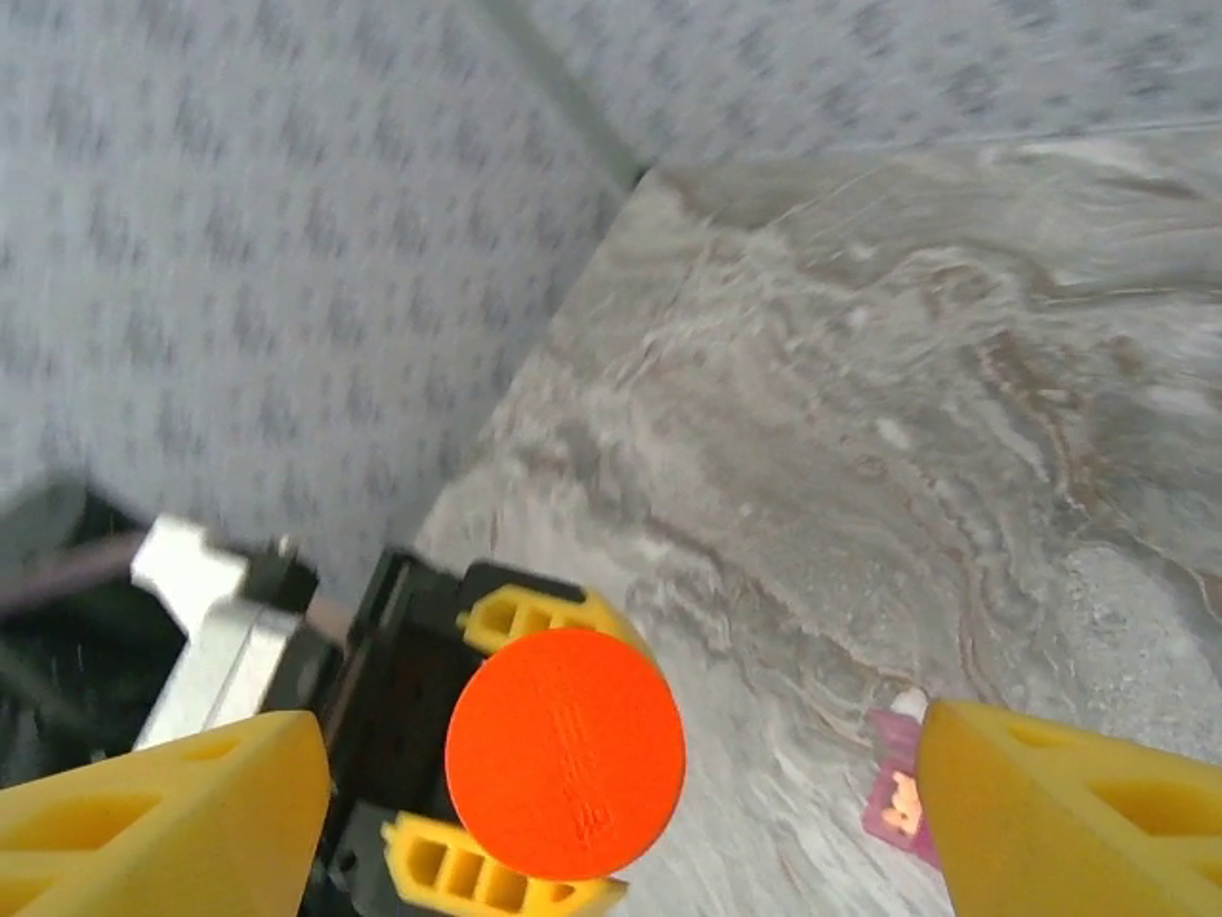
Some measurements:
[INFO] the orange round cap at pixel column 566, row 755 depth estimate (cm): 15.3
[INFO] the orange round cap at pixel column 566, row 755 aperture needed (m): 0.049
